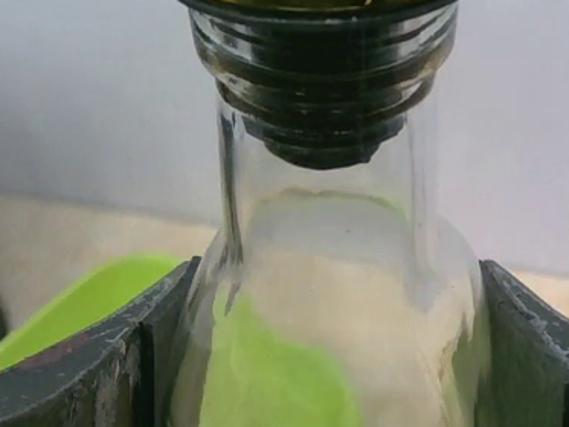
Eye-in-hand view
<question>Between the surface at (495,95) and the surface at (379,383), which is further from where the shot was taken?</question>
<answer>surface at (495,95)</answer>
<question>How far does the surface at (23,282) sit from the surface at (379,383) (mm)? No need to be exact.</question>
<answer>655</answer>
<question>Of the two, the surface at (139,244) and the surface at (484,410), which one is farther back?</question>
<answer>surface at (139,244)</answer>
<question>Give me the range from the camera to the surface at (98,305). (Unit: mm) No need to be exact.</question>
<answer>593</answer>
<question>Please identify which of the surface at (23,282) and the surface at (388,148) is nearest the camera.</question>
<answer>surface at (388,148)</answer>
